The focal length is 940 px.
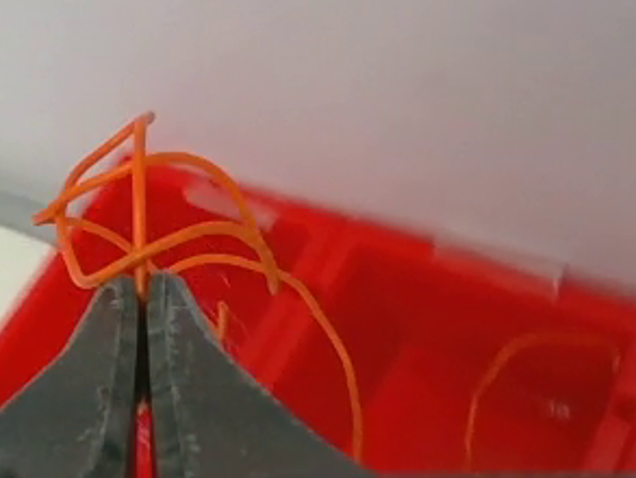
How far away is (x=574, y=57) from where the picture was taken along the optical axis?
0.253 m

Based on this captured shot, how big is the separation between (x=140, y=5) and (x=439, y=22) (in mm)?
112

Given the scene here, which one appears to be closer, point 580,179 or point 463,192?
point 580,179

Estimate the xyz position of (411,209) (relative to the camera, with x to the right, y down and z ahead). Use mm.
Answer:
(32, -11, 354)

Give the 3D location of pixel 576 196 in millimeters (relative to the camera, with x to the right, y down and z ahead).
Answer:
(76, -13, 302)

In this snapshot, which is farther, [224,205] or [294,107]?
[224,205]

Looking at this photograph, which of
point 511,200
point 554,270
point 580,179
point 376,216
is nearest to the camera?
point 580,179

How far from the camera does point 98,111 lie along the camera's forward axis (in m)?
0.403

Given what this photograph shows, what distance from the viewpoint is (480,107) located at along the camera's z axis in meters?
0.286

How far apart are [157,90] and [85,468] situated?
30.2 cm

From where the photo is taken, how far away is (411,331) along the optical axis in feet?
1.340

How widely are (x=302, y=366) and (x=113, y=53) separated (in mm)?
140

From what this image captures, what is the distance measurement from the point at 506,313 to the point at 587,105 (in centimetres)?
10.9

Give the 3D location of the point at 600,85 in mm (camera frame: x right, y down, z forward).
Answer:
(71, -40, 257)

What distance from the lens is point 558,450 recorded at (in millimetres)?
384

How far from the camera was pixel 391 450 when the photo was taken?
1.306 ft

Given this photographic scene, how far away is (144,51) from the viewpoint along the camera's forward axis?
34.3 centimetres

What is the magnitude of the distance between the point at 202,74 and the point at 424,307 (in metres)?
0.127

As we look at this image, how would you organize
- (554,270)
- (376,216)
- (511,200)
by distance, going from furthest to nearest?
(376,216)
(554,270)
(511,200)

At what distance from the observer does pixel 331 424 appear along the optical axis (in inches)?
15.18

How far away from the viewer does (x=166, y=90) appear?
36.1 cm

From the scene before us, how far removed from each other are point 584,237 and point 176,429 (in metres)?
0.252

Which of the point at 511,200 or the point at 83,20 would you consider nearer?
the point at 511,200
